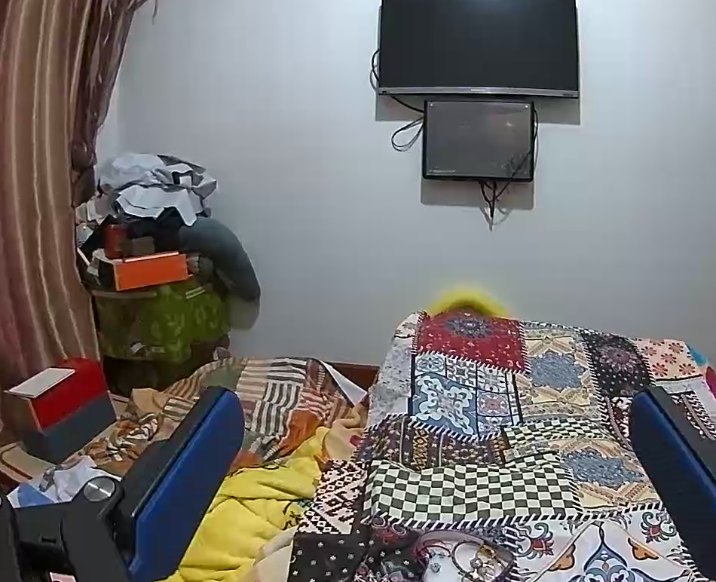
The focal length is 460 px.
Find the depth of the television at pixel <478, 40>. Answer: 143.7 centimeters.
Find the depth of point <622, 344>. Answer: 96.0 centimeters.
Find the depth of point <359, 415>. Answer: 92.9 centimeters.
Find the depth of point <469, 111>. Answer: 150.1 centimeters.
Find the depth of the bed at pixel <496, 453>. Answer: 69.4 centimeters.
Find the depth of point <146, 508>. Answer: 7.4 centimeters.
